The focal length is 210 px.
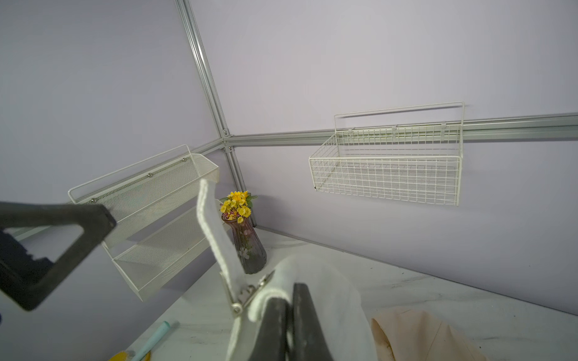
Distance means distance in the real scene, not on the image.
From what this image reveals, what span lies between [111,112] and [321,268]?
2.315 ft

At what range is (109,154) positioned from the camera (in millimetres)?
566

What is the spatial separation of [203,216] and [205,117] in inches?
31.31

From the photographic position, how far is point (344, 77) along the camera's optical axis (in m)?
0.502

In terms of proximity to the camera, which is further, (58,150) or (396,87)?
(58,150)

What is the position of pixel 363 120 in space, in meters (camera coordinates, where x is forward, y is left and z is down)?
(0.518, -0.184, -0.141)

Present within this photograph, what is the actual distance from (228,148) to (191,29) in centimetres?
39.7

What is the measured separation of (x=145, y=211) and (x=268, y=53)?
0.510 meters

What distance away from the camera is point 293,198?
79.3 cm

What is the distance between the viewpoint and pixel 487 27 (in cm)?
34.3

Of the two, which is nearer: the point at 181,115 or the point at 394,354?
the point at 394,354

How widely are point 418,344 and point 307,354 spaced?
0.461 m

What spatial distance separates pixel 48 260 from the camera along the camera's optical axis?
0.433ft

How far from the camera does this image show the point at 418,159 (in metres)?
0.484

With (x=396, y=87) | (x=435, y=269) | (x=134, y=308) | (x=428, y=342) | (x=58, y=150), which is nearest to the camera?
(x=428, y=342)

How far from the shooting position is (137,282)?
578 millimetres

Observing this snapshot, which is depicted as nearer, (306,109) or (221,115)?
(306,109)

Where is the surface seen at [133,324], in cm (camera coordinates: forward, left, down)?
(63.8, 47.2, 40.8)

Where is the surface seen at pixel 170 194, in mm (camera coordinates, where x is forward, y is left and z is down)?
(554, 316, 34)

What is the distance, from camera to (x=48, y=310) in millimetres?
494

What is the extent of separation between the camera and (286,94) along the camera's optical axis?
0.612 m

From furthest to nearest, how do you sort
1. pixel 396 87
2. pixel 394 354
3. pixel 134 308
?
pixel 134 308 > pixel 396 87 > pixel 394 354

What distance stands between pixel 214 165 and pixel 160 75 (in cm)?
31.3
